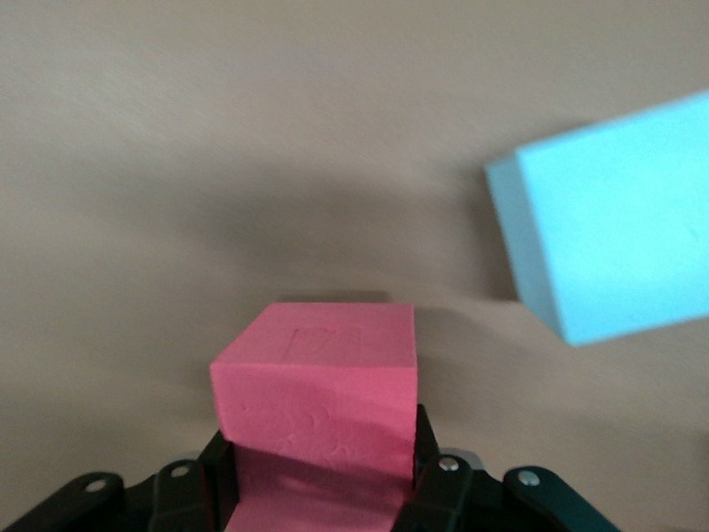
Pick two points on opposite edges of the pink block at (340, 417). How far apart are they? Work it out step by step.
Actual span ≈ 5.6 cm
Edges: (218, 417), (414, 417)
Span in pixels = 414 - 218 = 196 px
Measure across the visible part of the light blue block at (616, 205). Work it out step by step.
Actual span ≈ 6.2 cm
Edges: (595, 125), (649, 328)
Span in pixels = sqrt((649 - 595)^2 + (328 - 125)^2) = 210 px
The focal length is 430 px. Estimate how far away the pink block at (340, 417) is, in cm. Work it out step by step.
Distance = focal length * actual span / span in pixels = 430 * 5.6 / 196 = 12.3 cm
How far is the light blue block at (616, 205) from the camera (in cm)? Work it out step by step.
Distance = focal length * actual span / span in pixels = 430 * 6.2 / 210 = 12.7 cm
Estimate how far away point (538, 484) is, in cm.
10.1
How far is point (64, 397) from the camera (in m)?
0.23
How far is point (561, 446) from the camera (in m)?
0.19
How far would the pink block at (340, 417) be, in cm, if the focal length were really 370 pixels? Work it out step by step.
Distance = focal length * actual span / span in pixels = 370 * 5.6 / 196 = 10.6 cm
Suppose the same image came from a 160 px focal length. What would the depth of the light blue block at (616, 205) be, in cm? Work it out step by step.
Distance = focal length * actual span / span in pixels = 160 * 6.2 / 210 = 4.7 cm
